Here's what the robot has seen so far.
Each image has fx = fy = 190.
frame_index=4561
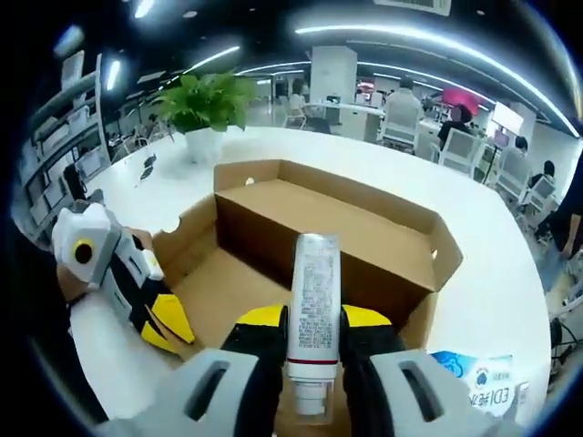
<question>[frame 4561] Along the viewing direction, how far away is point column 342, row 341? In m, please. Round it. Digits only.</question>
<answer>0.08</answer>
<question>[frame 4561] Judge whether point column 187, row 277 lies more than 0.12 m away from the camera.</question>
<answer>yep</answer>
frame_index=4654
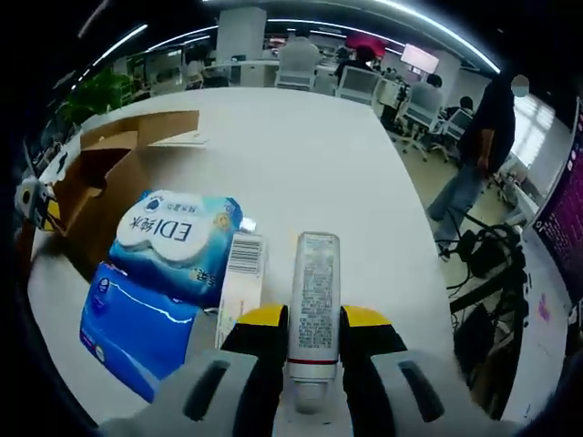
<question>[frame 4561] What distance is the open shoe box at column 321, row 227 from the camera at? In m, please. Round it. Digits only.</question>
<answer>0.21</answer>
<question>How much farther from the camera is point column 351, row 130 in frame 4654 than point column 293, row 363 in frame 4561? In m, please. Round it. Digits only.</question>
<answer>0.39</answer>
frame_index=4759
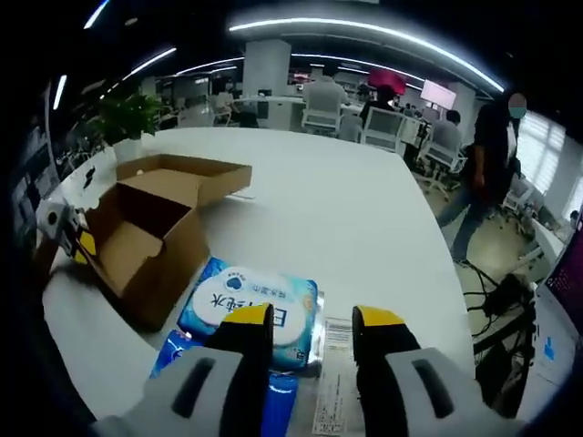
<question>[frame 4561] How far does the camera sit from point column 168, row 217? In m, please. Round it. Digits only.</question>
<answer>0.34</answer>
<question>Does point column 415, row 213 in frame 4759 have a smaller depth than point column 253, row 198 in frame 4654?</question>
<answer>nope</answer>
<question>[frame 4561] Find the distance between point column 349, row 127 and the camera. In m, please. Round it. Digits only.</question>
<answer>2.71</answer>
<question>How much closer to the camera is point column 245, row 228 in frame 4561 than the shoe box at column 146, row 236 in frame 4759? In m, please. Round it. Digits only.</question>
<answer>0.04</answer>
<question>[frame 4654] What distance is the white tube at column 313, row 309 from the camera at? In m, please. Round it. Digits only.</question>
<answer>0.09</answer>
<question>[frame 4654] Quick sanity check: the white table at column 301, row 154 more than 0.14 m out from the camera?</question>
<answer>yep</answer>
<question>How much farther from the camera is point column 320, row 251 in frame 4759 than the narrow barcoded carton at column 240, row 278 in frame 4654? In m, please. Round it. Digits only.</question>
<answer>0.19</answer>
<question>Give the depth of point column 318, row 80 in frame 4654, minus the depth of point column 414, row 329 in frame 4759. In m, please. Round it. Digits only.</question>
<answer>1.88</answer>
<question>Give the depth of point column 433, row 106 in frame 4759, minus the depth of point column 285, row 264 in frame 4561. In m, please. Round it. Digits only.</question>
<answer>1.93</answer>
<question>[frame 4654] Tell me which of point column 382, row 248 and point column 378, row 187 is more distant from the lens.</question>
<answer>point column 378, row 187</answer>
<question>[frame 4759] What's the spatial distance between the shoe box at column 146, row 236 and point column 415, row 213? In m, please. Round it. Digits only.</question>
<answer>0.60</answer>
